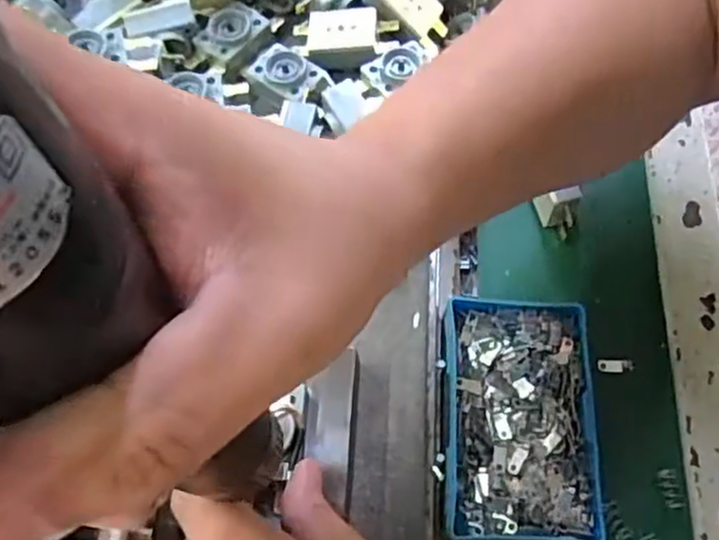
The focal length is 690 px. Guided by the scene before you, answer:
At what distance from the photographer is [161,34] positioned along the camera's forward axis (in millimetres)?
383

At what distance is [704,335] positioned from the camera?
13.97 inches

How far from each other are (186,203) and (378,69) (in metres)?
0.28

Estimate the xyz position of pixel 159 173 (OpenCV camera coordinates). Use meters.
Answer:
(-0.032, -0.015, 0.114)

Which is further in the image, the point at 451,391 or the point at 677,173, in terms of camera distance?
the point at 677,173

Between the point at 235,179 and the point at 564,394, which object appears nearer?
the point at 235,179

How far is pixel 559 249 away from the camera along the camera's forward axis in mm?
380

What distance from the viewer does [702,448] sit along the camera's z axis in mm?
330

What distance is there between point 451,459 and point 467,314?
0.07m

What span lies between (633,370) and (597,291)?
0.05 meters

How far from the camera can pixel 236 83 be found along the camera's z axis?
39.4 cm

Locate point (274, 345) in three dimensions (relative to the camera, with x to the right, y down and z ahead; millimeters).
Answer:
(-14, 13, 118)

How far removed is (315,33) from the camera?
1.265 ft

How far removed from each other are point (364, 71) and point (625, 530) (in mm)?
266

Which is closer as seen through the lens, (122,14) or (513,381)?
(513,381)

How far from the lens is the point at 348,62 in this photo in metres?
0.39

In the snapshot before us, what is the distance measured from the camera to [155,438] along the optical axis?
0.10 metres

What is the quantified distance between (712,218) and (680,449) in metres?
0.14

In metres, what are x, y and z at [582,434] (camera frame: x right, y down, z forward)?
(0.106, 0.078, 0.321)

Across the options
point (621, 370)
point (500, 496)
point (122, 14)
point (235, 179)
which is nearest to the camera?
point (235, 179)

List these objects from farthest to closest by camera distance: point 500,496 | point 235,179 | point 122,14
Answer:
point 122,14
point 500,496
point 235,179

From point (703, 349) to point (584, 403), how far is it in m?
0.08

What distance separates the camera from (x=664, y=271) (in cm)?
37.1
